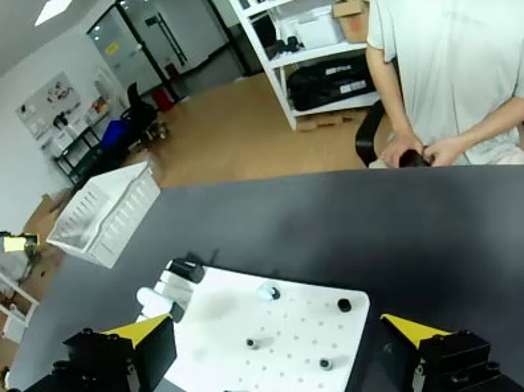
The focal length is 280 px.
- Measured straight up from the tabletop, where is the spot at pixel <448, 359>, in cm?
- about 17.9 cm
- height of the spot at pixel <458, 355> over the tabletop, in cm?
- about 17.7 cm
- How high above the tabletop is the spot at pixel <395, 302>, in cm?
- about 0.0 cm
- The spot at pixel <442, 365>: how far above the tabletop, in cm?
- about 17.8 cm
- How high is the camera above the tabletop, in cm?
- about 26.2 cm
